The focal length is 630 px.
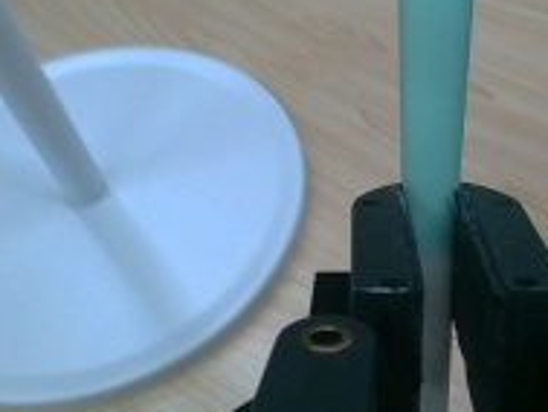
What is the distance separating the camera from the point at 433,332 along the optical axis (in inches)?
4.35

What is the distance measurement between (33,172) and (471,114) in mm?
227

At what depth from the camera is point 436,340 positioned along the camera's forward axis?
4.41 inches

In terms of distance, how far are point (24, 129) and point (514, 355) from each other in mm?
246

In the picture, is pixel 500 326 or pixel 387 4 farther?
pixel 387 4

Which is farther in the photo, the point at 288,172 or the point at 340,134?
the point at 340,134

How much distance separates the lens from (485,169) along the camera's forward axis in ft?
1.001

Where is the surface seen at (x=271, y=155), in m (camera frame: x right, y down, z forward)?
(0.000, -0.025, 0.318)

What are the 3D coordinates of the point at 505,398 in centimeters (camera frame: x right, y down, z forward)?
(2.9, 2.4, 7.5)

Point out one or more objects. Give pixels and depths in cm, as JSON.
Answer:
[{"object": "utensil", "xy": [436, 36], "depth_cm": 8.1}]

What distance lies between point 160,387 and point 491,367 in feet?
0.691

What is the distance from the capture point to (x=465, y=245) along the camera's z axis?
89 millimetres

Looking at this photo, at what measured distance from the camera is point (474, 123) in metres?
0.324

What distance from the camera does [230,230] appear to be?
0.296 metres

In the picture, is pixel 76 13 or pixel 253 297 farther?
pixel 76 13

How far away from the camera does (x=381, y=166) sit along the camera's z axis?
1.036 ft

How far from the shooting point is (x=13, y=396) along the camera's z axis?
0.872 feet

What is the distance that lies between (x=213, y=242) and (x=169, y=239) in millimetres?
20
